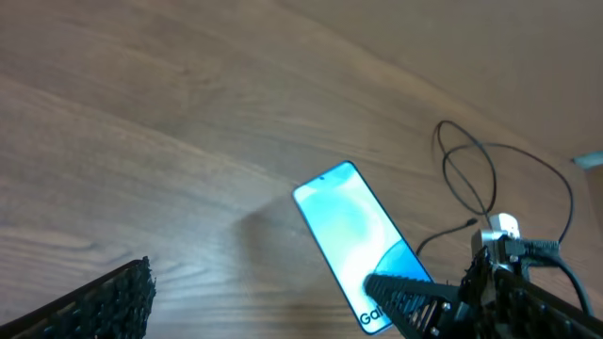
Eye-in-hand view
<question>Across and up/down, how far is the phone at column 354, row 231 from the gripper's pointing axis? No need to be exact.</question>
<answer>Right 5 cm, down 11 cm.</answer>
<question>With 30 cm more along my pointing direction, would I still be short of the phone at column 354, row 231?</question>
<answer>No.</answer>
